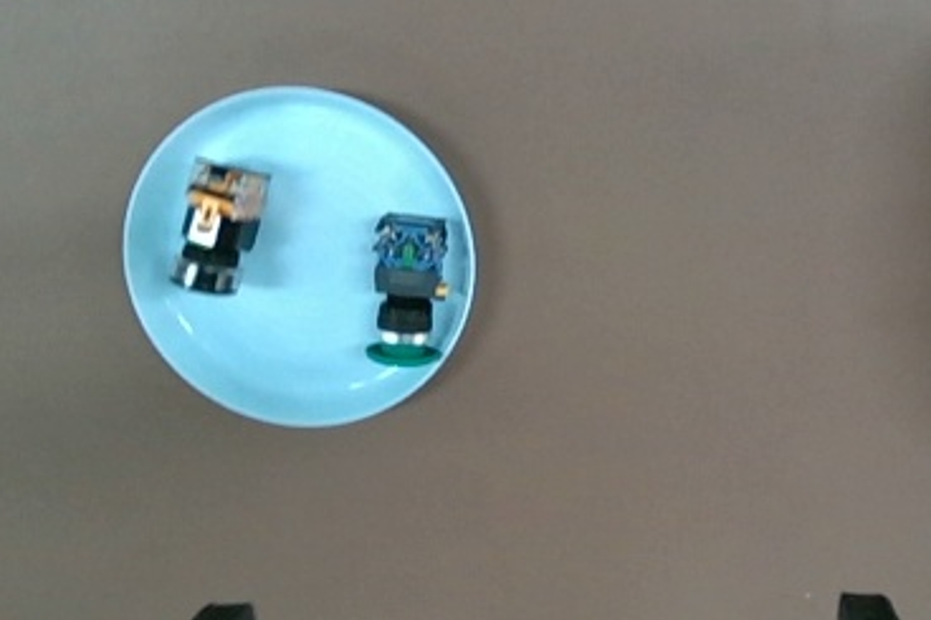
If I drew a straight line from the blue-capped switch near [408, 292] to the plate near [302, 365], how long would it be? [inches] Roughly is fine. Answer in a sentence. distance from the blue-capped switch near [408, 292] to the plate is roughly 3 inches
Is the orange switch near [223, 226] small enough across to fit a 2 inches opening? Return a boolean. true
What's the depth to the orange switch near [223, 226]? [inches] Roughly is fine. Answer in a sentence. The distance between the camera and the orange switch near [223, 226] comes out to 19 inches.
